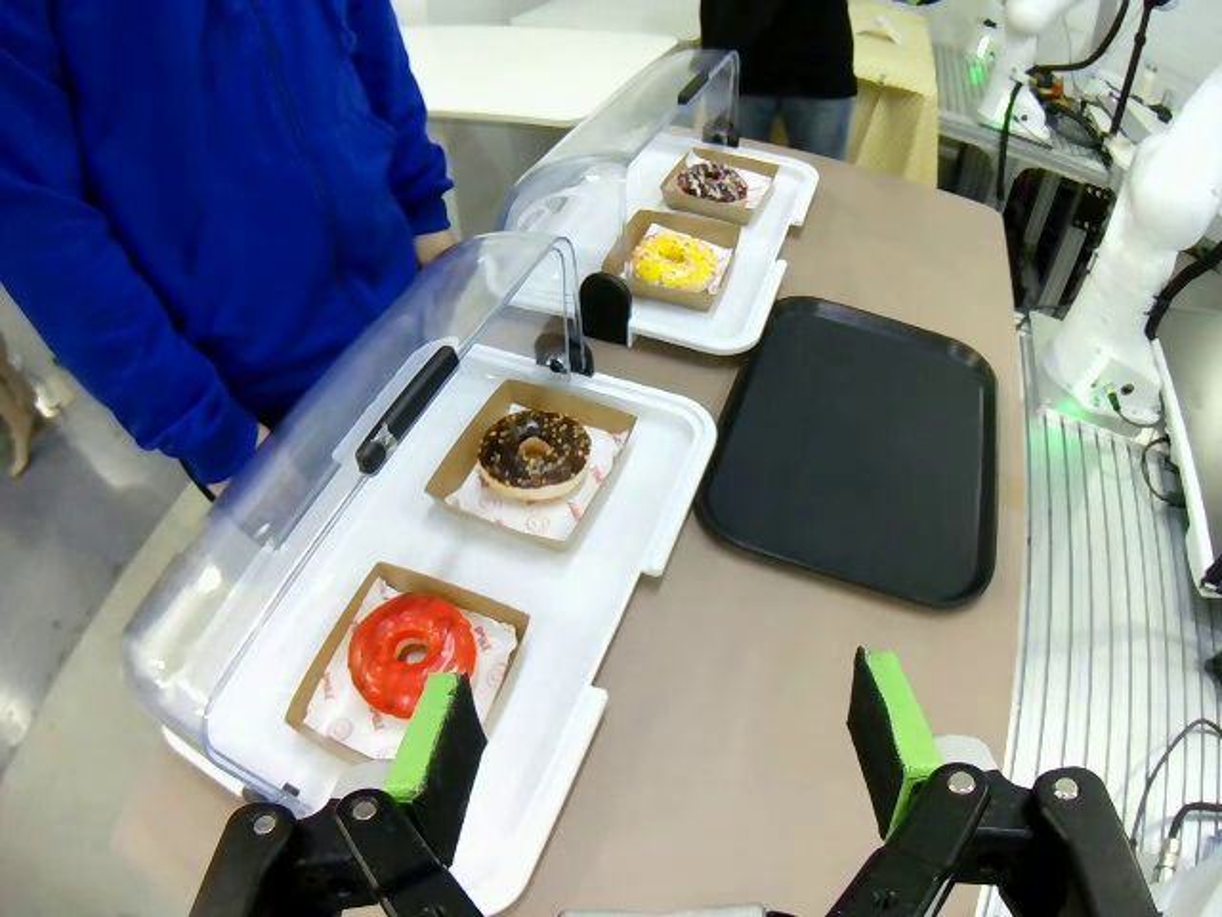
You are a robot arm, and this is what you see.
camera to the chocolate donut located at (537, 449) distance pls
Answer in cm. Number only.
57
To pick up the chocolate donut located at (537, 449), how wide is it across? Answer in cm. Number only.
9
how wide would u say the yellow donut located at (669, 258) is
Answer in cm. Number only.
9
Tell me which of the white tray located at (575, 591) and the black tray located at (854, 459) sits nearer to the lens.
white tray
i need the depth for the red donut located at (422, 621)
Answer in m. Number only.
0.46
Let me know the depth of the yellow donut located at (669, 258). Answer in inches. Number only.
29
